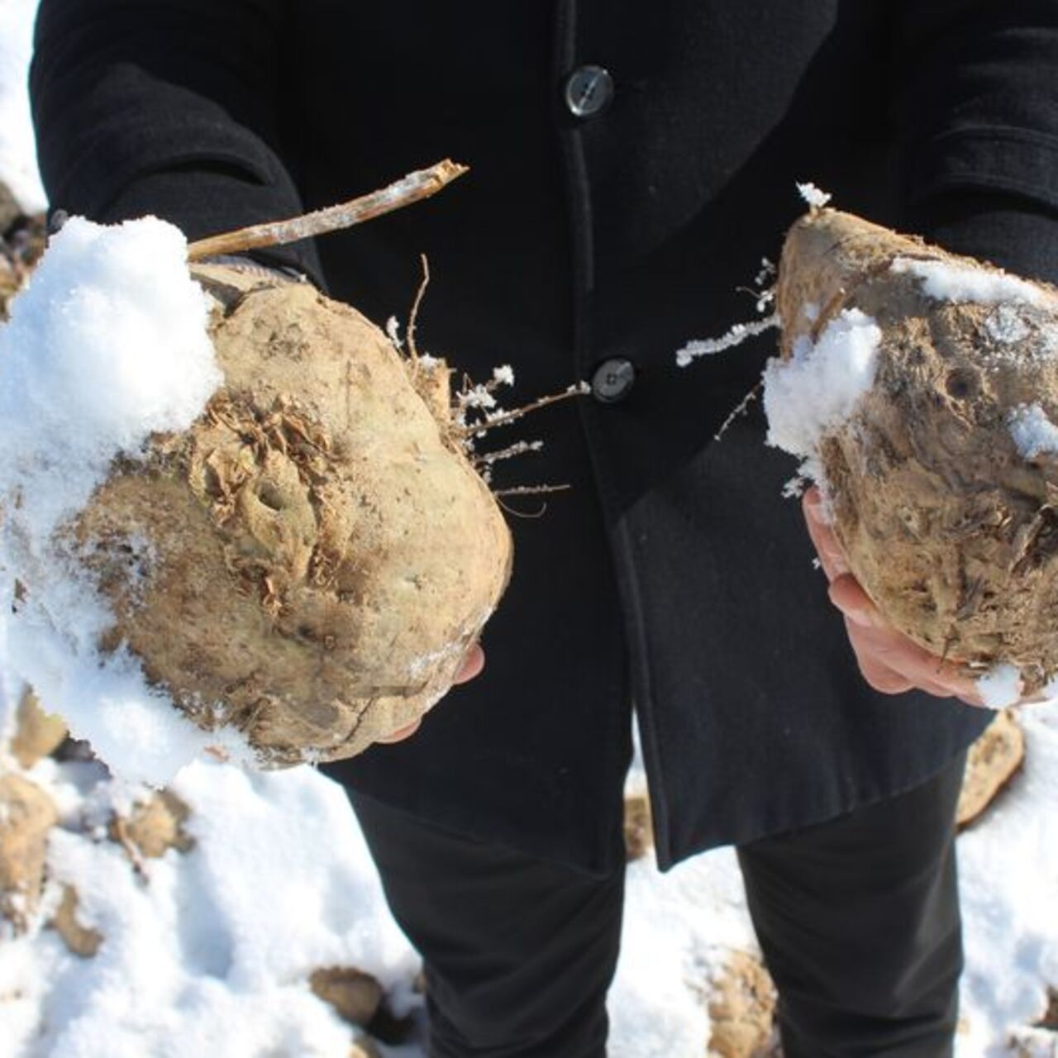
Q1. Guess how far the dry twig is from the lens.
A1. Around 67.9 cm

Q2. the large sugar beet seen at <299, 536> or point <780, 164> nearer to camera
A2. The large sugar beet seen at <299, 536>

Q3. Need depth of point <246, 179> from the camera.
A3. Around 76.9 cm

